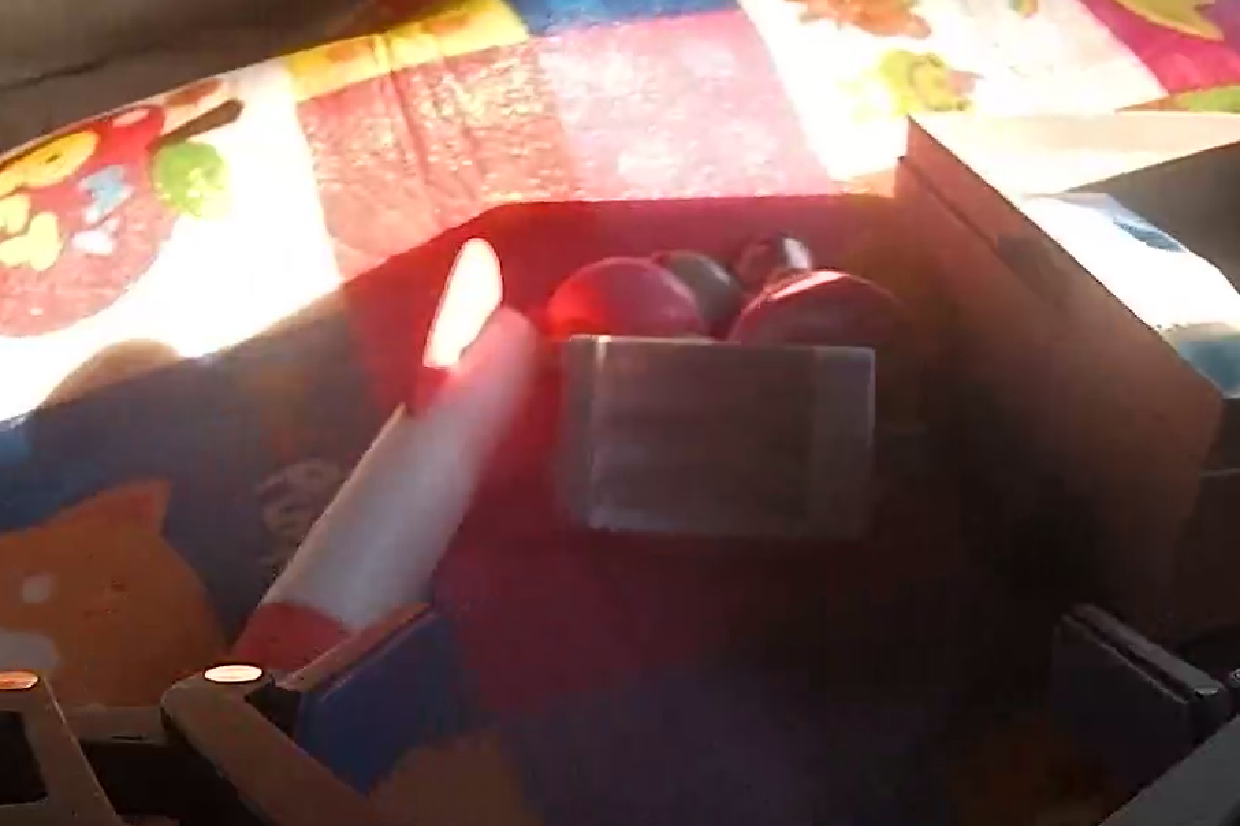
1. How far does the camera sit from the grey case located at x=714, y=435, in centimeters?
24.7
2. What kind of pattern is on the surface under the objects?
Colourful blocks with cartoon pictures
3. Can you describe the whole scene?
A gripper reaches over a brightly coloured surface, with strong sunlight across the far part and shadow nearer the camera. A white tube-shaped object with red parts lies on the left, beside a greyish, see-through-looking block with several rounded objects behind it. A brown cardboard box stands on the right.
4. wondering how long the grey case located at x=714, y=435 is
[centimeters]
7.8
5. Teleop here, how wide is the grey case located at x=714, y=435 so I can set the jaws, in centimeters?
4.8
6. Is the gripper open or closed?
Open
